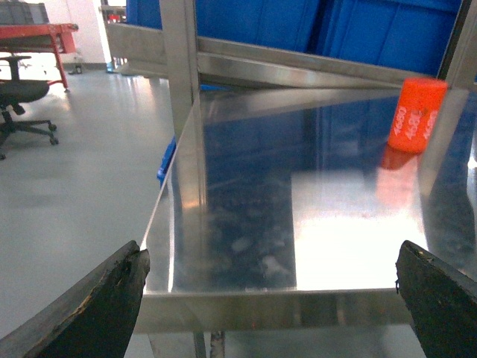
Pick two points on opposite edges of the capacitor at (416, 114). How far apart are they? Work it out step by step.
True span ≈ 4.8 cm
Edge pixels: (395, 108), (435, 120)
Span in pixels = √((435 − 395)² + (120 − 108)²) = 42 px
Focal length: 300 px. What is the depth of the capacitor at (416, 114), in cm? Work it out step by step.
Depth = focal length × true span ÷ span in pixels = 300 × 4.8 ÷ 42 = 34.3 cm
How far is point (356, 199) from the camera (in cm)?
29.0
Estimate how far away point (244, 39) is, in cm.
75.5
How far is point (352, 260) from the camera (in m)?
0.22
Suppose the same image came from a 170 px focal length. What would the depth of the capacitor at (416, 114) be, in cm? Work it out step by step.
Depth = focal length × true span ÷ span in pixels = 170 × 4.8 ÷ 42 = 19.4 cm
